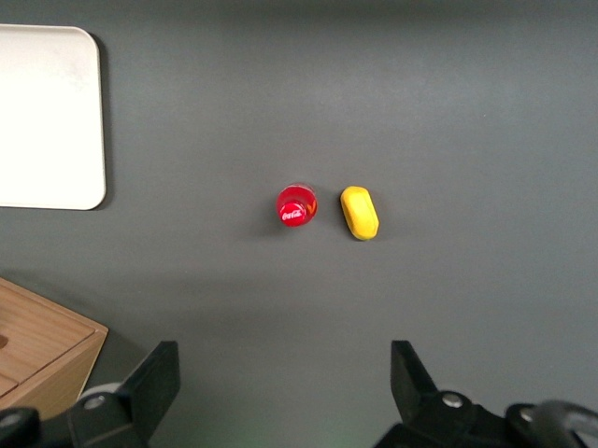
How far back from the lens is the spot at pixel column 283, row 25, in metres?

0.518 metres

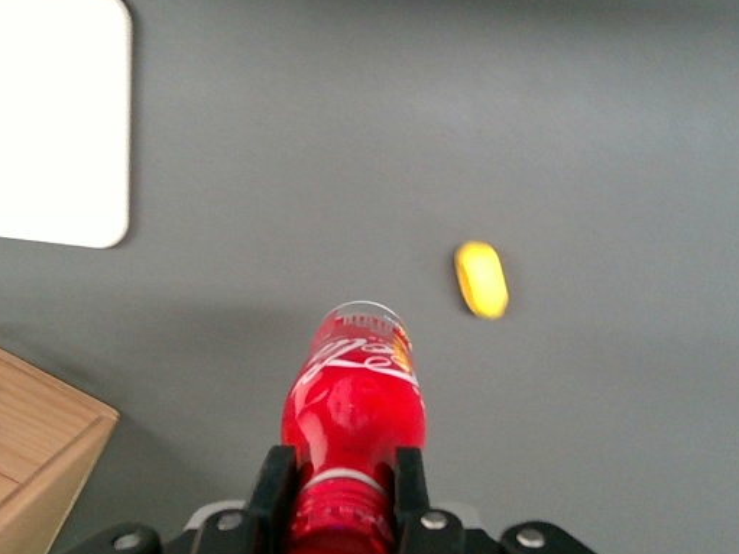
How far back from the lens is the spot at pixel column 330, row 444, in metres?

0.157 metres

